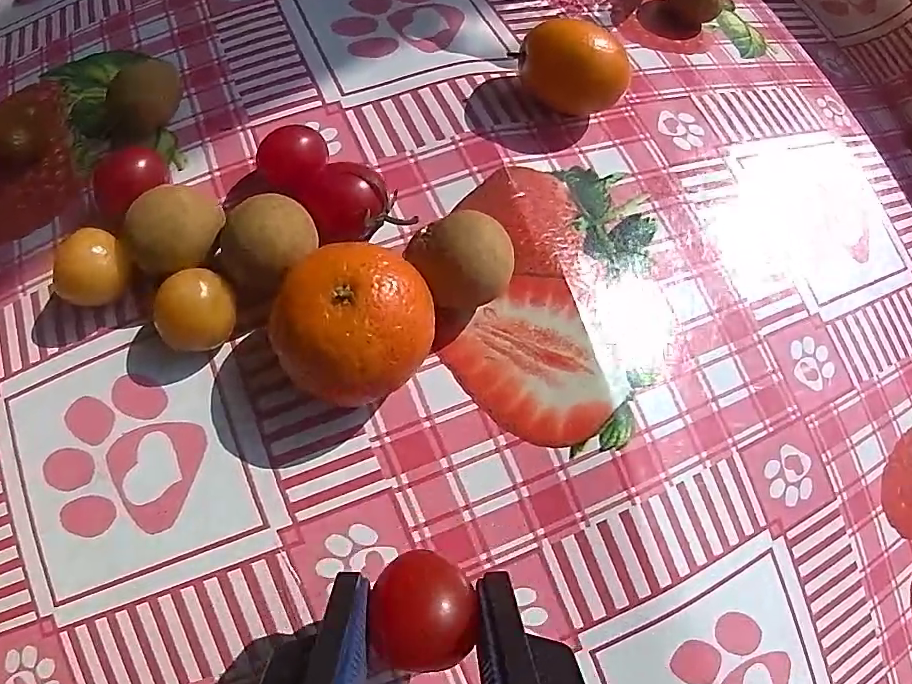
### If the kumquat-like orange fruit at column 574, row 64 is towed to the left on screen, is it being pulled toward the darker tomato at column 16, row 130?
yes

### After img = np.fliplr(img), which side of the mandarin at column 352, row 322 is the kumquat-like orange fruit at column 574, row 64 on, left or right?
left

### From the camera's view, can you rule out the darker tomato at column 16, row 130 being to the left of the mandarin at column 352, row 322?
no

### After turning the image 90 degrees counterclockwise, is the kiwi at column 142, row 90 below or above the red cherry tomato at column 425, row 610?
below

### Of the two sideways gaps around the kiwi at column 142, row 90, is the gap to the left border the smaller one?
yes

